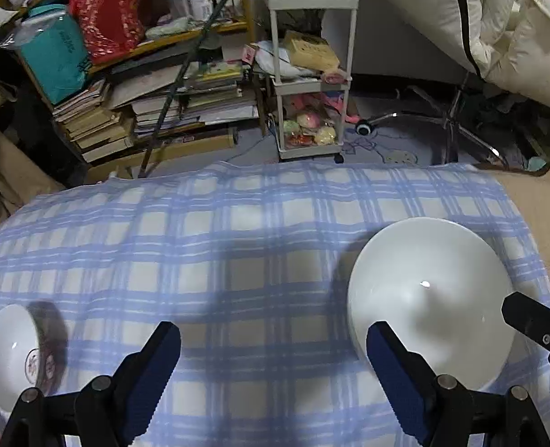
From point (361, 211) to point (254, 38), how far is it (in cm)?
64.7

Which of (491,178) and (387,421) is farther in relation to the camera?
(491,178)

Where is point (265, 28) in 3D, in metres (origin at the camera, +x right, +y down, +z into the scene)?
(-0.028, -0.565, 0.661)

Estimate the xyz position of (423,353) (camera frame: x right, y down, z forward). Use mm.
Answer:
(124, 104, 189)

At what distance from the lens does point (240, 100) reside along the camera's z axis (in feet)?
2.817

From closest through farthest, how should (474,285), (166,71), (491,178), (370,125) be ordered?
1. (474,285)
2. (491,178)
3. (166,71)
4. (370,125)

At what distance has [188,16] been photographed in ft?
1.971

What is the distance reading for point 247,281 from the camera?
0.236 meters

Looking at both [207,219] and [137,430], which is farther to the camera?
[207,219]

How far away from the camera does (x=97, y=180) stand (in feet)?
2.855

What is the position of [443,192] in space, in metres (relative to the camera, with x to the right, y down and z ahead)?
(0.193, -0.040, 0.280)

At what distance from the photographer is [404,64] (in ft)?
3.288

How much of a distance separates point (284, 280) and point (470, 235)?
160 mm

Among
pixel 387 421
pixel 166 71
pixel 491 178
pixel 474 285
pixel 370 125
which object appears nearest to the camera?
pixel 387 421

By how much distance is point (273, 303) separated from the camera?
0.222 metres

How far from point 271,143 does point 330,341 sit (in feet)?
2.700

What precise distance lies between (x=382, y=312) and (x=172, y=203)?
23.6 centimetres

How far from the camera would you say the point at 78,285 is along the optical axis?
239 millimetres

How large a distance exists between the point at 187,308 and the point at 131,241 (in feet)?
0.321

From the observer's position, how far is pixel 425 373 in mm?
67

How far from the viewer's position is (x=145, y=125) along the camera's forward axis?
0.823 m

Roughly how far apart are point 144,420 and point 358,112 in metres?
1.113

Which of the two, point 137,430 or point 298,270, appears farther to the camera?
point 298,270
